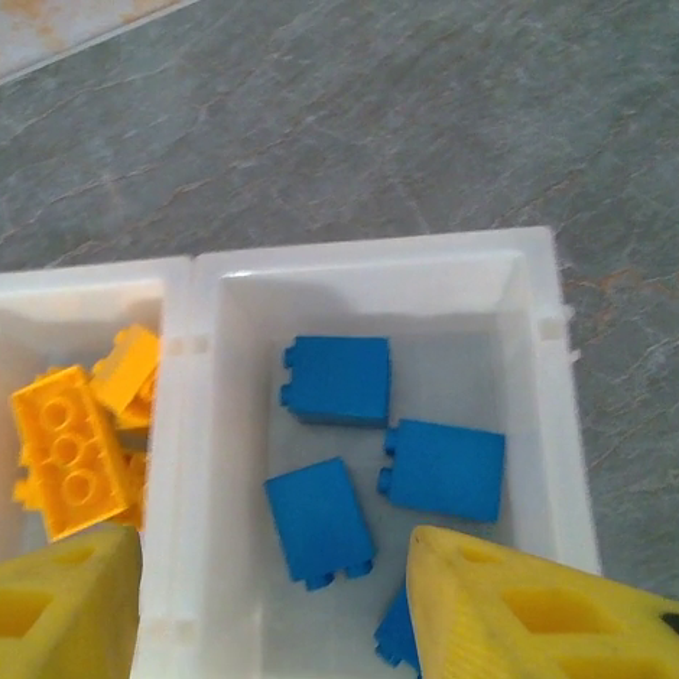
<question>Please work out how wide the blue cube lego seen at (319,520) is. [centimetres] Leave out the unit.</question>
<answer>3.2</answer>
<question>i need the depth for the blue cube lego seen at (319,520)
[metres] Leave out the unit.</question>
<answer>0.209</answer>
